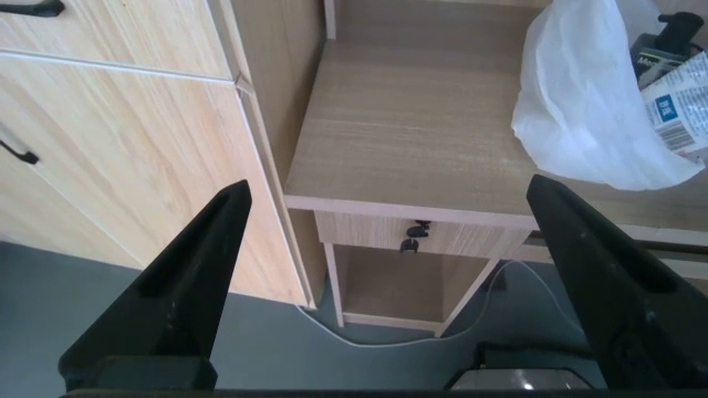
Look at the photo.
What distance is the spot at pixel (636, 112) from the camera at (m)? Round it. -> 0.37
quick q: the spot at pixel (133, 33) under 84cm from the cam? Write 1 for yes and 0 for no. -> 1
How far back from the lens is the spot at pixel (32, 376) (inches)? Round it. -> 39
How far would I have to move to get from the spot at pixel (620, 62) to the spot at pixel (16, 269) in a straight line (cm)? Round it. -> 166
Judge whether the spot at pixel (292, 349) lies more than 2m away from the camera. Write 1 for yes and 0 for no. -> 0
